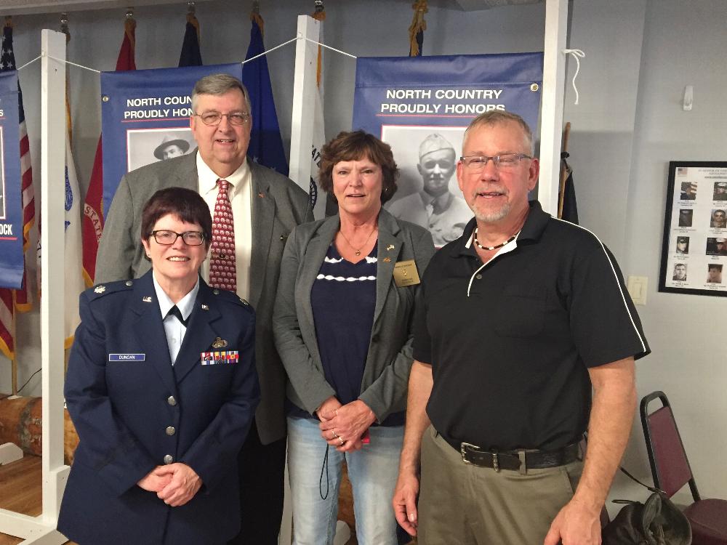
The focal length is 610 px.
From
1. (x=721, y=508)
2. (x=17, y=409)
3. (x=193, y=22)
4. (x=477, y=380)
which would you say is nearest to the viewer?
(x=477, y=380)

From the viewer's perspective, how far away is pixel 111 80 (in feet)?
8.10

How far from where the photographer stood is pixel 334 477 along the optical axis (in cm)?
190

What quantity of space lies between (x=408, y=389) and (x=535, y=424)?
45 centimetres

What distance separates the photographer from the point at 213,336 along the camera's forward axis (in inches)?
64.6

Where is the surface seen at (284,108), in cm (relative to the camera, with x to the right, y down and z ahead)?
(-42, -88, 325)

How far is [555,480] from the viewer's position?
1.37m

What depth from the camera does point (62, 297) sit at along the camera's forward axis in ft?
8.87

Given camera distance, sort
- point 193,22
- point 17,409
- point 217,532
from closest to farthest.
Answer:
point 217,532
point 193,22
point 17,409

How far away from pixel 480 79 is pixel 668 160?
3.99 feet

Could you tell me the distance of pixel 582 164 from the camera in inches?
108

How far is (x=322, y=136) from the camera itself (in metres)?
2.77

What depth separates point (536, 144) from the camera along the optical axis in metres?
2.08

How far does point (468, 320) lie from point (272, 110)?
1.83 m

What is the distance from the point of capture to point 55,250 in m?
2.65

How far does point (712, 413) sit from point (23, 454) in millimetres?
3805

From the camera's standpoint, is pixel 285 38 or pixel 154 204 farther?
pixel 285 38

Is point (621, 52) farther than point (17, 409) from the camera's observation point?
No

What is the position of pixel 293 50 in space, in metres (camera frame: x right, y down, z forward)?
(-0.37, -1.16, 3.19)

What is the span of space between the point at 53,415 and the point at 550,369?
2306mm

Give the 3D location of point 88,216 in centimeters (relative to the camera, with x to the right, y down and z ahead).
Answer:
(-153, -31, 339)

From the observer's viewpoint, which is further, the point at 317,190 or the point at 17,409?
the point at 17,409

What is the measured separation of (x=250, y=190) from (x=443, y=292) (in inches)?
33.0
